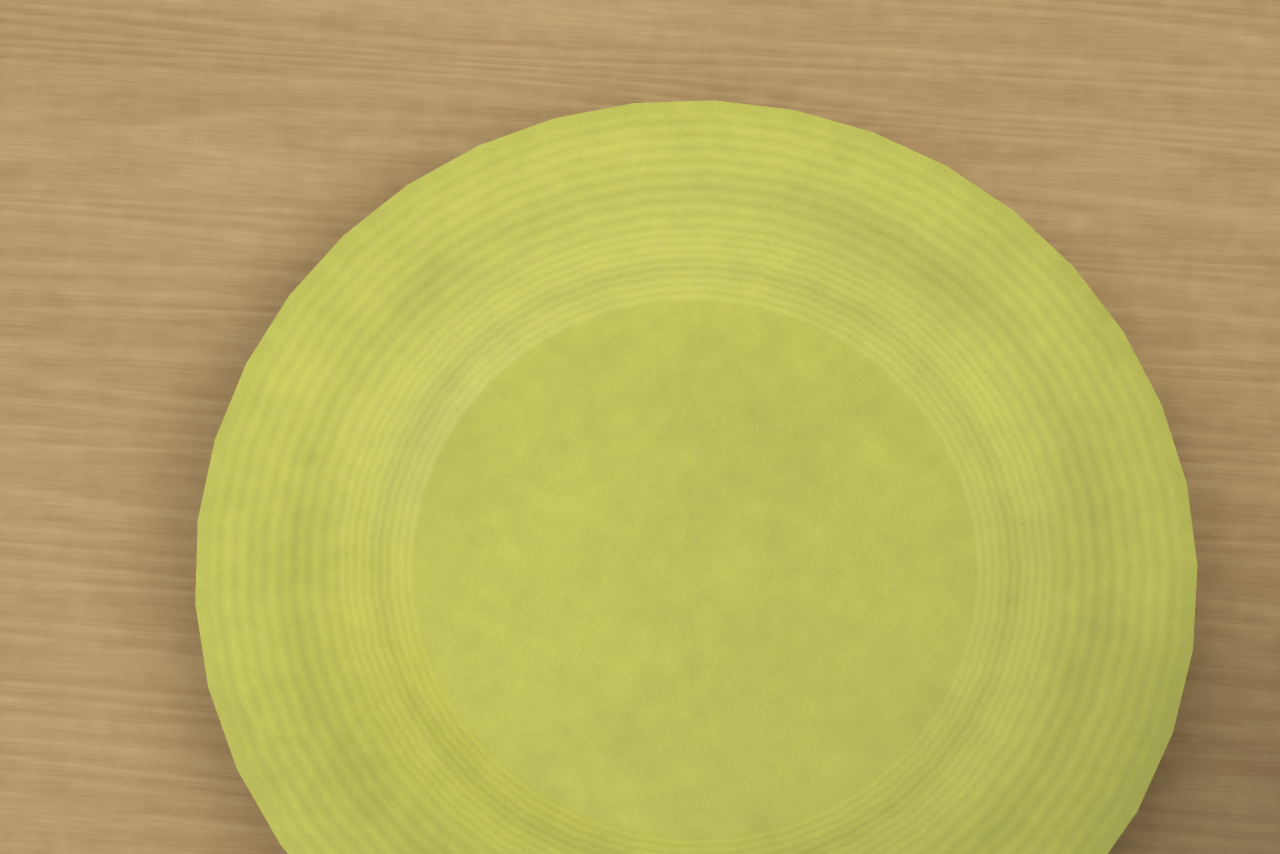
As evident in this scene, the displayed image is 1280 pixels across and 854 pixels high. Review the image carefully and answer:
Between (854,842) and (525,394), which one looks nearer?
(854,842)

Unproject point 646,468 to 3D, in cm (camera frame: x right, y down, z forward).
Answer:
(0.2, 1.0, 55.8)

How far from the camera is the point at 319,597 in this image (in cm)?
53.9

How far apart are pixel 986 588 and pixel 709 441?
75mm

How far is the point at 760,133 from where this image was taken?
57.8cm

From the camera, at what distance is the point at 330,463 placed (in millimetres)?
551

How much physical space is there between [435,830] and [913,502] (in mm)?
138

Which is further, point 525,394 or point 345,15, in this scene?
point 345,15

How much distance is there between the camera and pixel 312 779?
1.710ft

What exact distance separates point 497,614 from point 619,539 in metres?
0.034

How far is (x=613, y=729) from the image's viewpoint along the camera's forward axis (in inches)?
21.07

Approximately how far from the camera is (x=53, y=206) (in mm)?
587

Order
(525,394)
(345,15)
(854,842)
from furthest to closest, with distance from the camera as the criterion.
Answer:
1. (345,15)
2. (525,394)
3. (854,842)

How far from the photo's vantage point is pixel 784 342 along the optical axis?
570 mm

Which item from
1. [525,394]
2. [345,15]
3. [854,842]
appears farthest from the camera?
[345,15]

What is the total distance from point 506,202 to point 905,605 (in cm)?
14.0

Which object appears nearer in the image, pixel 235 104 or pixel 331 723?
pixel 331 723

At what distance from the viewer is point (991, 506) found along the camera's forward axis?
55.2cm

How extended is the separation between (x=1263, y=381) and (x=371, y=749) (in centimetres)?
23.6

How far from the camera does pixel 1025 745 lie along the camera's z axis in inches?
20.74

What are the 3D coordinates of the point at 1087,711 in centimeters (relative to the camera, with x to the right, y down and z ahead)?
(10.2, 6.5, 52.8)

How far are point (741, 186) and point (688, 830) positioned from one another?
0.527ft

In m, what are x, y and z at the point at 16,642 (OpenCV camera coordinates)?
(-0.148, 0.051, 0.547)
